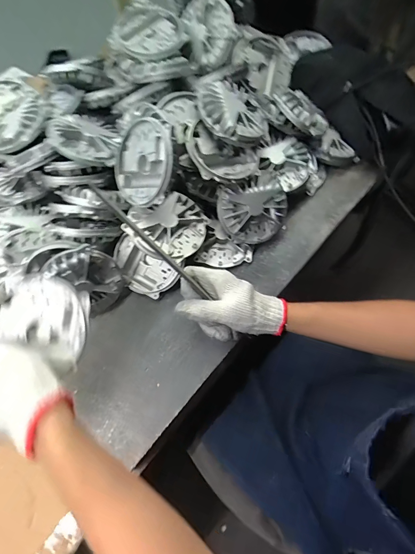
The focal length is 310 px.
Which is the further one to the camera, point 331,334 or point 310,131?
point 310,131

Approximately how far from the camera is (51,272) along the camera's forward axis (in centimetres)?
40.7

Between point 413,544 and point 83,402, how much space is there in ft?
1.30

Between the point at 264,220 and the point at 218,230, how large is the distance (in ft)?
0.24

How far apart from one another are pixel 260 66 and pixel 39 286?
1.752 ft

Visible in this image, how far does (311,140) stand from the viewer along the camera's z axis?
510 millimetres

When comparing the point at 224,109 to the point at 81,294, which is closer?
the point at 81,294

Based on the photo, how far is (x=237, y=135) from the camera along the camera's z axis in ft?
1.38

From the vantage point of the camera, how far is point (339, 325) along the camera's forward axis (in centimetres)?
42.1

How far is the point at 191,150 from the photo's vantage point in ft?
1.39

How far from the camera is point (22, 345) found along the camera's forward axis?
334mm

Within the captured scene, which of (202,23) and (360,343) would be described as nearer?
(360,343)

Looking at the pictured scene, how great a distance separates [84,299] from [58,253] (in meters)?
0.10

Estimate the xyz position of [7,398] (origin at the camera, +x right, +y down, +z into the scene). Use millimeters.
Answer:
(-188, 115, 289)

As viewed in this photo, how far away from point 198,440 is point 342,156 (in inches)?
22.65

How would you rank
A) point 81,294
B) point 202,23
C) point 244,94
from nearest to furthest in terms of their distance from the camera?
point 81,294, point 244,94, point 202,23

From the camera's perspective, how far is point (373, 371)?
0.53 metres

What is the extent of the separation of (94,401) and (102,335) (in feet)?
0.30

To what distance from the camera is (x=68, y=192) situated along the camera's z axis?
45.1 cm

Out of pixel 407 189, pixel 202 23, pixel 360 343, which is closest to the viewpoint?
pixel 360 343

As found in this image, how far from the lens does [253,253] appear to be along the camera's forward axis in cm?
51.2

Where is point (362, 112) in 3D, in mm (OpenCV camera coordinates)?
(277, -295, 551)

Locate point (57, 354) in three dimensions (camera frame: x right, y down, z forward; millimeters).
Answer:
(-169, 87, 346)
